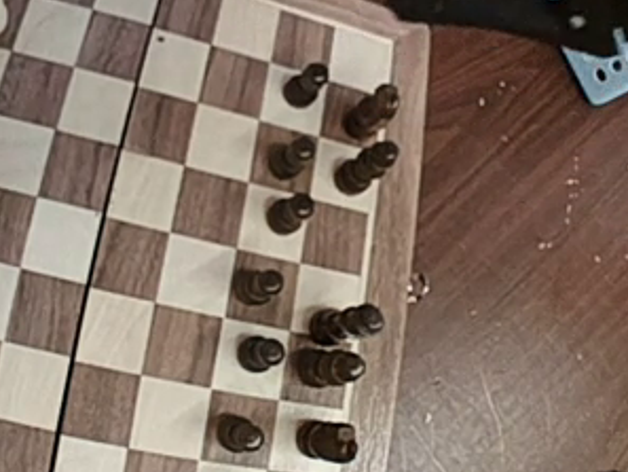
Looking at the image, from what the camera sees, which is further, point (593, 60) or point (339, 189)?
point (593, 60)

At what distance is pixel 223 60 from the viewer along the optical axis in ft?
1.06

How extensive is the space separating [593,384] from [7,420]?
1.029 ft

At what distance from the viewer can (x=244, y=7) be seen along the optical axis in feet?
1.09

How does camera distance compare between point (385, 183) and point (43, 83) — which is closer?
point (43, 83)

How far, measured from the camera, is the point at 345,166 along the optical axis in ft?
1.05

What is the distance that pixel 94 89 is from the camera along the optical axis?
0.975 feet

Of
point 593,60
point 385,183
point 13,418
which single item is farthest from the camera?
point 593,60

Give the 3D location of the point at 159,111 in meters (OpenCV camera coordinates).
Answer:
(-0.068, -0.055, 0.306)

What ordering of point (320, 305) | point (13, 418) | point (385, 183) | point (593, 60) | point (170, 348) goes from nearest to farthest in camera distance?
point (13, 418)
point (170, 348)
point (320, 305)
point (385, 183)
point (593, 60)

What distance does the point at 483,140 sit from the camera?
39.9 centimetres

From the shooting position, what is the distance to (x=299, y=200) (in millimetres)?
293

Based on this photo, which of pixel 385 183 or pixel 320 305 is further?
pixel 385 183

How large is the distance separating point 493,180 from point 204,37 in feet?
0.60

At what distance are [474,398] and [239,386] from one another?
13.5 centimetres

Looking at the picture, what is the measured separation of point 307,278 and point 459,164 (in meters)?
0.12

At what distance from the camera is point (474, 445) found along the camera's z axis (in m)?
0.36

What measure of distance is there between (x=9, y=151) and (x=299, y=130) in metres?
0.13

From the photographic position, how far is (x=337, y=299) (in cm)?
32.0

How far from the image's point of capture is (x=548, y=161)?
41.3 cm

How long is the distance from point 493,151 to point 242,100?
0.518 ft

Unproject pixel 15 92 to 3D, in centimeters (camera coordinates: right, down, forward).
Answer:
(-12.9, -6.0, 28.4)

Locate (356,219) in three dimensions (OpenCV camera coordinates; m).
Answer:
(0.020, -0.008, 0.332)
